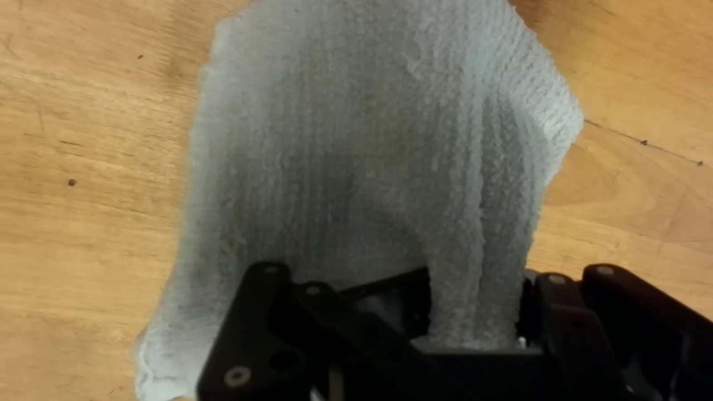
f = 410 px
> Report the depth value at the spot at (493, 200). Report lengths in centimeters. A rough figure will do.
Looks like 13 cm.
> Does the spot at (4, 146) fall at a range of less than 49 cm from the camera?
yes
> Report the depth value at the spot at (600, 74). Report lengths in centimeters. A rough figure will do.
It's about 32 cm away.
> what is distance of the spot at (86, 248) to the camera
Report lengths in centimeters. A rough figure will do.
About 26 cm from the camera.
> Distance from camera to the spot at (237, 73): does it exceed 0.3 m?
no
